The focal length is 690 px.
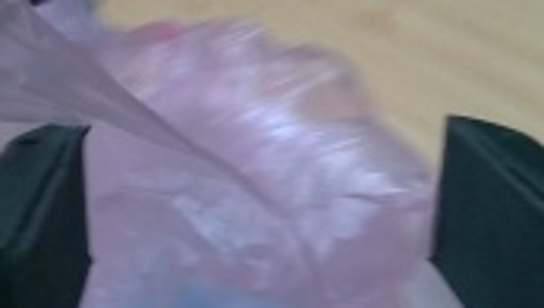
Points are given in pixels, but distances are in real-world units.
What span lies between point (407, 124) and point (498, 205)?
29.7cm

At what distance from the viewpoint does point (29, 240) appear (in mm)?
69

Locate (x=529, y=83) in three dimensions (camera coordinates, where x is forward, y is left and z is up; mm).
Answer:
(394, -142, 40)

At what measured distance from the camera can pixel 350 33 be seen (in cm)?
45.1

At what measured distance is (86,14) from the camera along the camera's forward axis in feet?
0.495

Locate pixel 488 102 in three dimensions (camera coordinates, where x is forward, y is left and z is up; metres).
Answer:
(0.386, -0.118, 0.029)

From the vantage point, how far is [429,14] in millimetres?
456

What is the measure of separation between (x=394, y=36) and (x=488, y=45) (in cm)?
5.7

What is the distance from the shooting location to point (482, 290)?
3.66 inches

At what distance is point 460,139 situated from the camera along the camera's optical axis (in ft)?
0.323

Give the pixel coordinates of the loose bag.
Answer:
(234,127)

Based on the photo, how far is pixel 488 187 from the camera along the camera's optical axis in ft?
0.296

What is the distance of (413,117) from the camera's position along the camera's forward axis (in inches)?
15.12

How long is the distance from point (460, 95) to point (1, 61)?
303mm
